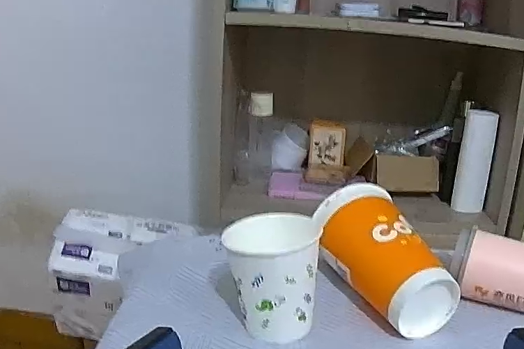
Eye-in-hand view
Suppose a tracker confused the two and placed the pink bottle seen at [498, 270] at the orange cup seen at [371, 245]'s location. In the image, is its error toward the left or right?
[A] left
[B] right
A
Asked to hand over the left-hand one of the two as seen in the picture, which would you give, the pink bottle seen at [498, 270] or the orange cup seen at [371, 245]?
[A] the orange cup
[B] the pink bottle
A
